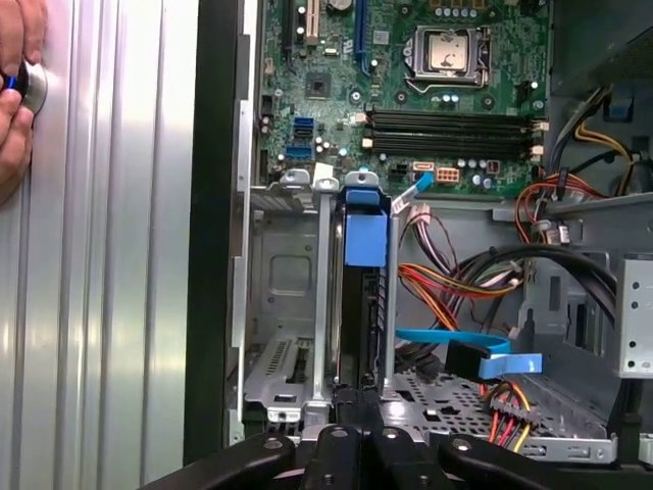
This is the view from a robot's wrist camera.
Operator: Say the depth of the surface at (x=523, y=355).
Robot: 16.9 centimeters.
Operator: Does the surface at (x=306, y=67) fall at a range of less than 20 centimeters from the camera?
Robot: No.
Operator: Depth reading at the surface at (x=386, y=378)?
Robot: 21.9 centimeters.
